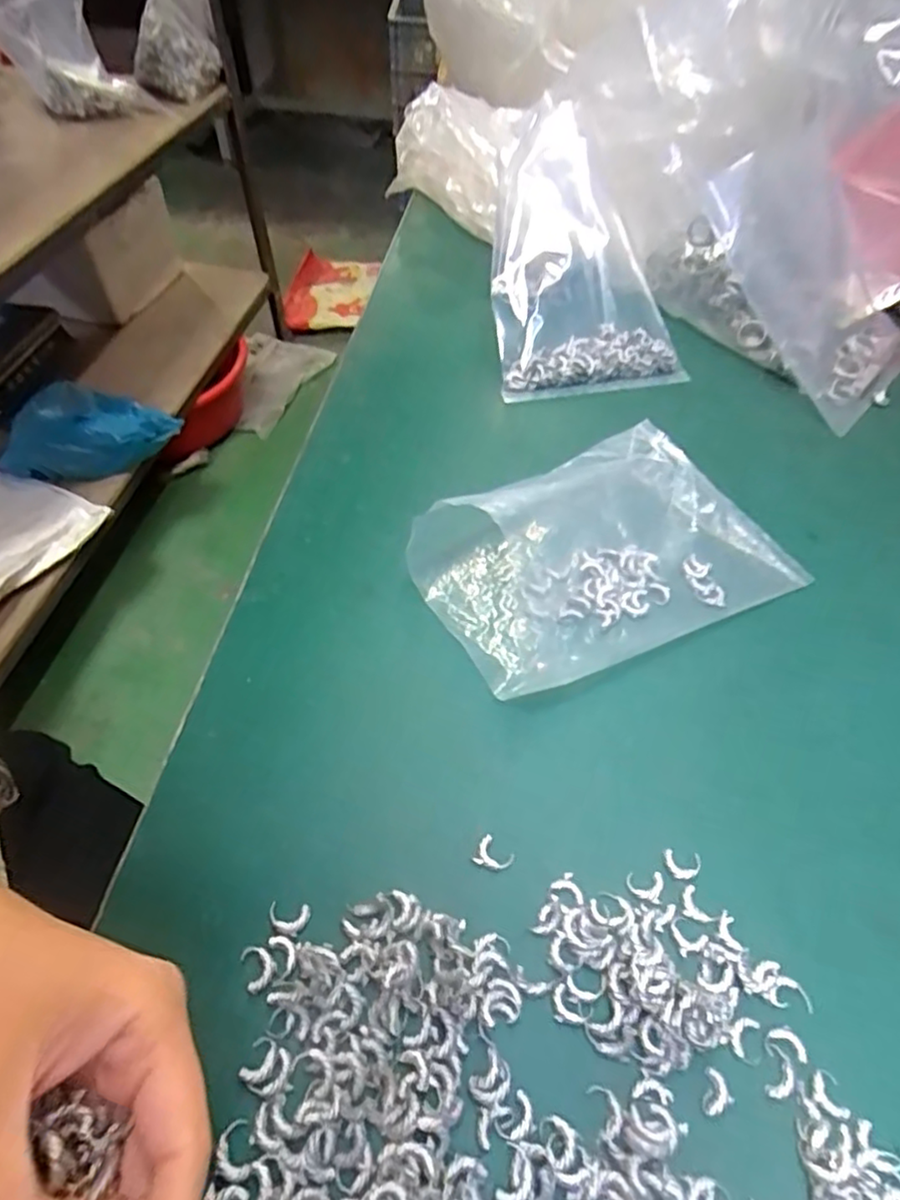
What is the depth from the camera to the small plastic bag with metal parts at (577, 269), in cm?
50.6
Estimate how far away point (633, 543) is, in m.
0.352
